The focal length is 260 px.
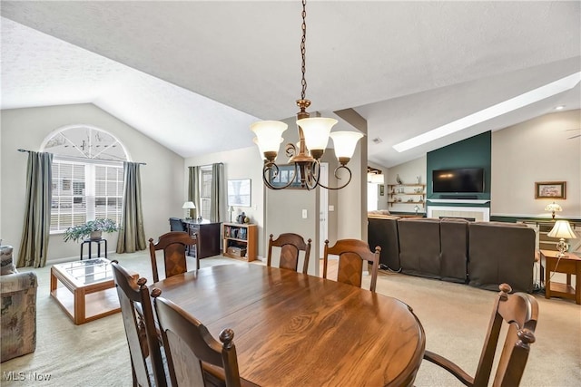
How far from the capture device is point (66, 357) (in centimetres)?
216

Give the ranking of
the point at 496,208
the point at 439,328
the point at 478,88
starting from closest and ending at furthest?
the point at 439,328 → the point at 478,88 → the point at 496,208

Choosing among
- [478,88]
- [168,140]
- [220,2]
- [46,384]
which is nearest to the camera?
[220,2]

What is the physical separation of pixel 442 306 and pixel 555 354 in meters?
1.01

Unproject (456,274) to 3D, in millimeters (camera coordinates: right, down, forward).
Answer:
(2500, 1219, 3932)

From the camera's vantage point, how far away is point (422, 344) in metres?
1.08

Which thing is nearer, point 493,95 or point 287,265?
point 287,265

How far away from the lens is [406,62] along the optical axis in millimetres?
2123

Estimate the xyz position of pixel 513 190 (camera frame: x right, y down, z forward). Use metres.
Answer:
(6.12, -0.07, 7.15)

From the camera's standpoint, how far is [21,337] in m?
2.17

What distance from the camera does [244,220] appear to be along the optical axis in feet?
18.3

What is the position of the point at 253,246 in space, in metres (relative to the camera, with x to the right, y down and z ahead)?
(-0.76, 1.11, 5.41)

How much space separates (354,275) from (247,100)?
84.0 inches

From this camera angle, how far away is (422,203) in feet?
29.0

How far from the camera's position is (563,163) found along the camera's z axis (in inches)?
259

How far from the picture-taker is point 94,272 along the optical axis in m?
3.33

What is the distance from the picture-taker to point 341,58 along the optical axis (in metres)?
2.08

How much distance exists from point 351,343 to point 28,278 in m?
2.69

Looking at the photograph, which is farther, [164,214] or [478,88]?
[164,214]

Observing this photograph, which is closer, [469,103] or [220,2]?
[220,2]

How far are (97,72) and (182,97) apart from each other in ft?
3.80

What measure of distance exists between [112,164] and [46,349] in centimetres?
453

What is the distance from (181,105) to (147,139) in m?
2.37
